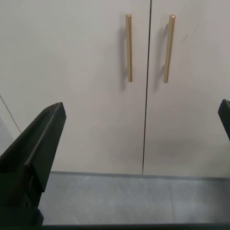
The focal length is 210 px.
Estimate the true distance between the point at (66, 34) and the point at (85, 211). Reply in plain English. 23.5 in or so.
How far is the point at (123, 211) located from the cabinet doors near (147, 96)? Reply in plain English. Looks like 17.1 in.
Which of the point at (140, 108) and the point at (96, 155) is the camera farther from? Reply in plain English. Looks like the point at (96, 155).
